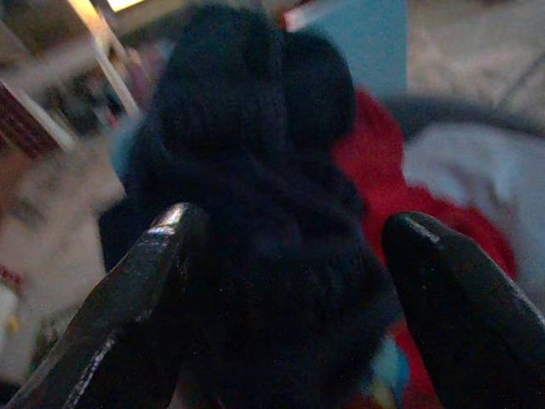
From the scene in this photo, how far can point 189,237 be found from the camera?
0.260 ft

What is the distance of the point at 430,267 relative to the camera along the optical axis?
0.245 feet

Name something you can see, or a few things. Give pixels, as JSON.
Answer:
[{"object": "navy garment", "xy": [255, 171]}]

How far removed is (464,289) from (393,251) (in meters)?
0.03

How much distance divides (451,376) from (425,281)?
0.062ft

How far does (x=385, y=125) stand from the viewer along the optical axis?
0.32 m

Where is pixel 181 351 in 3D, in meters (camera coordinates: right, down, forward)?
(-0.019, 0.029, 0.070)

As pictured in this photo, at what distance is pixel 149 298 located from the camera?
2.38 inches

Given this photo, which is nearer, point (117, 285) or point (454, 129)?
point (117, 285)

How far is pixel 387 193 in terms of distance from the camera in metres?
0.26

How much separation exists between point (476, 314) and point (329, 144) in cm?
23.7

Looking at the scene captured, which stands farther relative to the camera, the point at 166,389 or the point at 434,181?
the point at 434,181

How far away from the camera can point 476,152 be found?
0.904 feet

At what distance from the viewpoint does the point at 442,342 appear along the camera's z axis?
0.07 meters

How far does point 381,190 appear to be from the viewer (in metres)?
0.26

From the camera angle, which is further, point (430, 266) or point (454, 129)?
point (454, 129)

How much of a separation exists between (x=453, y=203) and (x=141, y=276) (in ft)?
0.80

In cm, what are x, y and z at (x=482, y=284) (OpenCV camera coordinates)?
(3.8, 1.4, 6.4)
